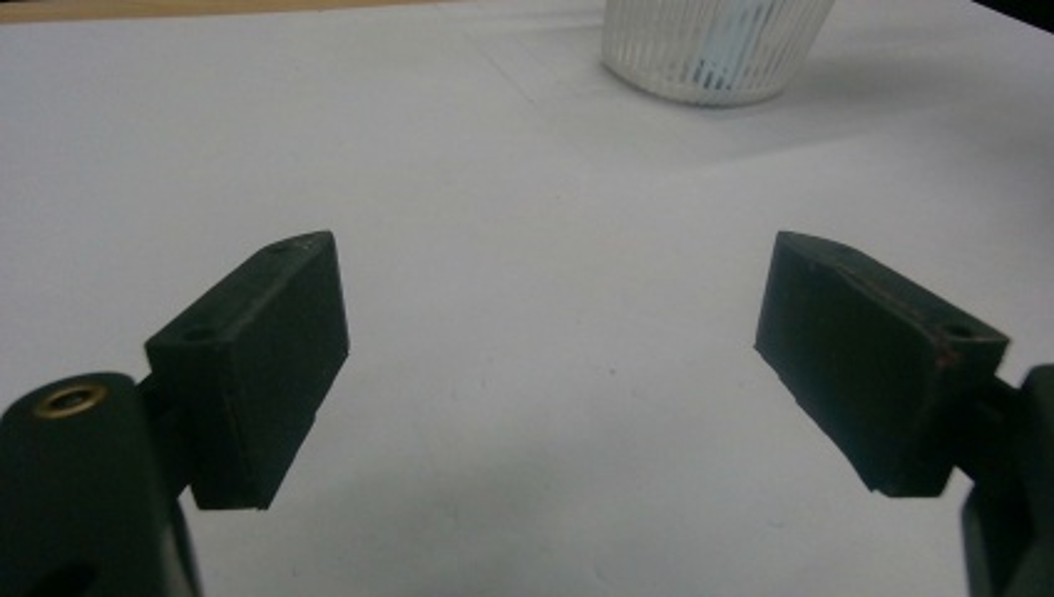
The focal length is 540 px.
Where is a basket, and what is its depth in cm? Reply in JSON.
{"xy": [714, 48], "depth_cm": 28.6}
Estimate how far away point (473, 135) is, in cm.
26.6
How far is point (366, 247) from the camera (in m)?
0.203
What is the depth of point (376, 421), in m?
0.154
